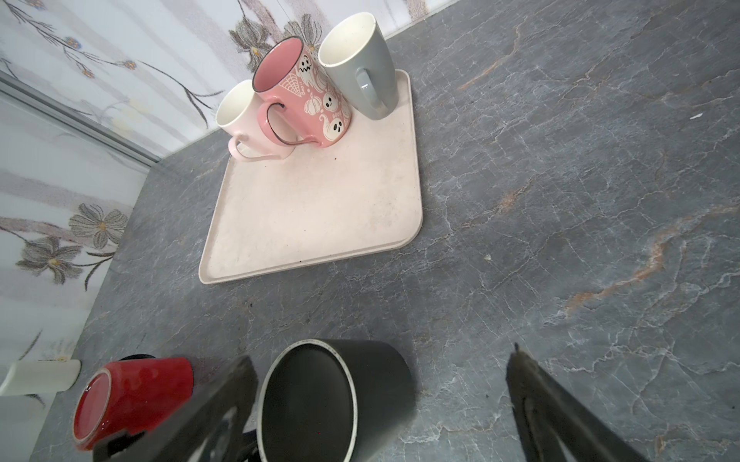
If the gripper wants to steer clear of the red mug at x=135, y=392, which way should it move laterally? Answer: right
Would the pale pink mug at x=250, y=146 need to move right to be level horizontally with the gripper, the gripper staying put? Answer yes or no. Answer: yes
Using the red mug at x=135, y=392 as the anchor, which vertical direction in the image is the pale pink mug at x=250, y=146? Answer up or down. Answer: up
